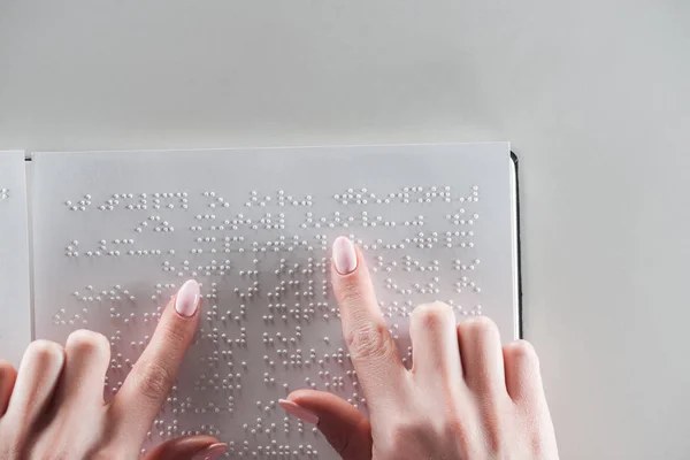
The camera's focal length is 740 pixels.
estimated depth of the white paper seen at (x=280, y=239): 33.7 cm
